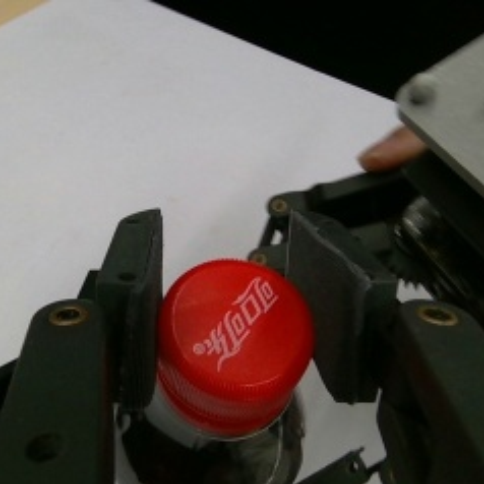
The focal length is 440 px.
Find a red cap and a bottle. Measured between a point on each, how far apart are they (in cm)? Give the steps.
Red cap: at (234, 320), depth ≈ 9.1 cm
Bottle: at (238, 385), depth ≈ 8.4 cm
Gap across the image ≈ 1.1 cm
Depth gap = 9.1 − 8.4 = 0.7 cm
Distance = √(gap across the image² + depth gap²) = √(1.1² + 0.7²) = 1.3 cm
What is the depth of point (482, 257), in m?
0.123
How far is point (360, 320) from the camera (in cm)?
8.2
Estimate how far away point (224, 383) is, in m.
0.084
